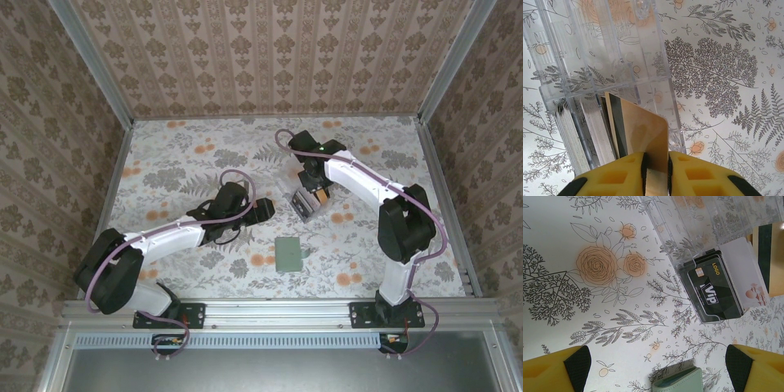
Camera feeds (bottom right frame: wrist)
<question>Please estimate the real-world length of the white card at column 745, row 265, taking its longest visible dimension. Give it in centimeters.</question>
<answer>9.2 cm.</answer>
